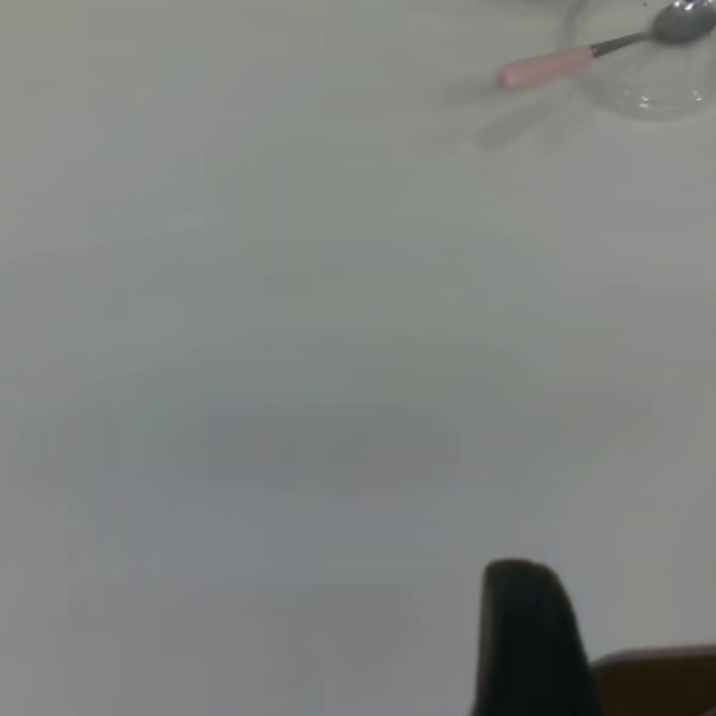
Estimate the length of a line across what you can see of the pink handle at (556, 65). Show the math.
Real size ~ 5.1 cm
Opposite edges: (498, 80), (594, 56)
Size in pixels = sqrt((594 - 498)**2 + (80 - 56)**2) = 99 px
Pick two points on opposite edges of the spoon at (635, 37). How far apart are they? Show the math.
Real size ~ 12.0 cm
Opposite edges: (499, 83), (714, 11)
Size in pixels = sqrt((714 - 499)**2 + (83 - 11)**2) = 227 px
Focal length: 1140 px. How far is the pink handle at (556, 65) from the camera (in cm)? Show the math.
Distance = focal length * real size / size in pixels = 1140 * 5.1 / 99 = 58.7 cm
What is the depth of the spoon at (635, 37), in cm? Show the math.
Distance = focal length * real size / size in pixels = 1140 * 12.0 / 227 = 60.3 cm
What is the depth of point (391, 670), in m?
0.458
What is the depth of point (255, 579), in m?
0.474
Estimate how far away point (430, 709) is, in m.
0.451
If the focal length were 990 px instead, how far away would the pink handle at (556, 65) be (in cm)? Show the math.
Distance = focal length * real size / size in pixels = 990 * 5.1 / 99 = 51.0 cm
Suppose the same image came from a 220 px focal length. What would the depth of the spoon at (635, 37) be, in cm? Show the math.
Distance = focal length * real size / size in pixels = 220 * 12.0 / 227 = 11.6 cm
